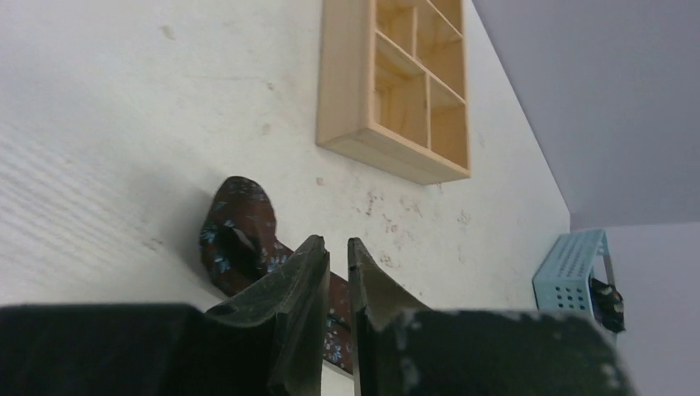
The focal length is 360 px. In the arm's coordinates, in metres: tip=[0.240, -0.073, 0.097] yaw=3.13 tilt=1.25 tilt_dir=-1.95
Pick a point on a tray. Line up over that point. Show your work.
Tray: pixel (388, 157)
Going straight down, the gripper lands at: (269, 248)
Error right in the image ≈ 0.127 m
Error up in the image ≈ 0.084 m
Image right, in the arm's axes = (cos(yaw), sin(yaw)) = (cos(3.13), sin(3.13)) = (-1.000, 0.012)
Image up, in the arm's axes = (-sin(yaw), cos(yaw)) = (-0.012, -1.000)
Move = error right · image right + error up · image up = 0.127 · (-1.000, 0.012) + 0.084 · (-0.012, -1.000) = (-0.128, -0.082) m
Target = tip + move = (0.240, -0.073) + (-0.128, -0.082) = (0.112, -0.155) m
Distance to move = √((-0.128)² + (-0.082)²) = 0.152 m
Lined up already (within 0.02 m)? 0.152 ≥ 0.02, so no
